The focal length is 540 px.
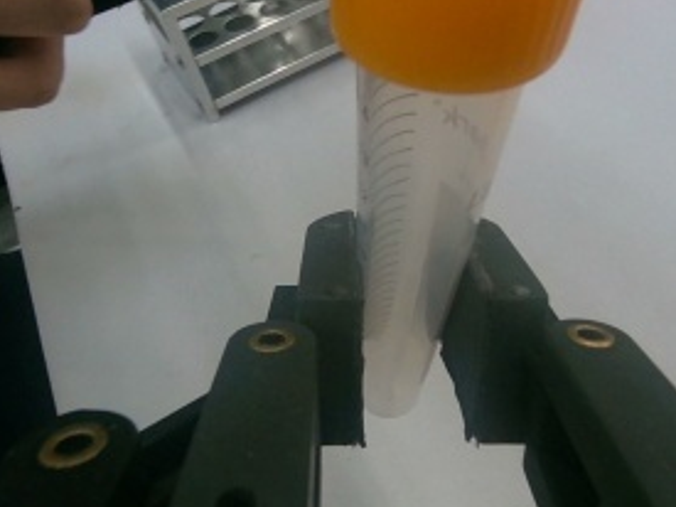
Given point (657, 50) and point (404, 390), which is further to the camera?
point (657, 50)

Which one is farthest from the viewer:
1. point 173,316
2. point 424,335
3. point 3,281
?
point 3,281

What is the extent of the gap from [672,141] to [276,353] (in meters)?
0.26

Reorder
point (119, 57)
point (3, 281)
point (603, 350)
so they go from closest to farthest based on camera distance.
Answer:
1. point (603, 350)
2. point (3, 281)
3. point (119, 57)

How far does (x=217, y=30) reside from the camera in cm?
31.2

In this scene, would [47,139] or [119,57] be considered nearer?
[47,139]

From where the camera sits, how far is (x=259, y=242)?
10.44 inches

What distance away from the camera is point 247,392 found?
64mm

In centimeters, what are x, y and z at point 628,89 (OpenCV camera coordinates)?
(15.8, -8.9, 28.5)

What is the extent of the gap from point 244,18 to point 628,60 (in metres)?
0.22

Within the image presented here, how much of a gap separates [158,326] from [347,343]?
187 millimetres

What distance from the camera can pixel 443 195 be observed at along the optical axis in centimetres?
6.5

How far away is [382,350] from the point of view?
94mm

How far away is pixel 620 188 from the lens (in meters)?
0.24

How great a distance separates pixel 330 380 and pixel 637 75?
29.4cm

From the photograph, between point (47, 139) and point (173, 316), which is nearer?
point (173, 316)

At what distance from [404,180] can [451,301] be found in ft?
0.10

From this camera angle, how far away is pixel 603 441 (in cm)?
5.5

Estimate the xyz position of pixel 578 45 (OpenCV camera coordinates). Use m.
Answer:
(0.145, -0.125, 0.317)

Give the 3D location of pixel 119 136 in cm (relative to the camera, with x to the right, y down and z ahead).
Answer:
(-13.8, -7.4, 34.4)

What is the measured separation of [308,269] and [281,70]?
0.28 meters

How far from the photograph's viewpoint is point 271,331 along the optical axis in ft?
0.25

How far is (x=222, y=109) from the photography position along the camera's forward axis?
1.121 feet
